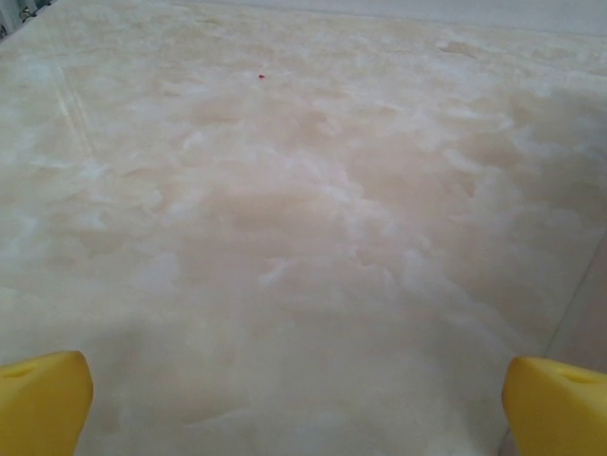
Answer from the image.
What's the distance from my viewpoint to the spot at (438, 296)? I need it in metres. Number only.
0.178

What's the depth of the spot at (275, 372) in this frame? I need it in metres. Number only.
0.150

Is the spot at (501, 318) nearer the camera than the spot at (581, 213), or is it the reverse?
spot at (501, 318)

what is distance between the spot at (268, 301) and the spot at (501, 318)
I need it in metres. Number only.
0.096

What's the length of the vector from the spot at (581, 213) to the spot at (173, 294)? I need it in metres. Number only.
0.209

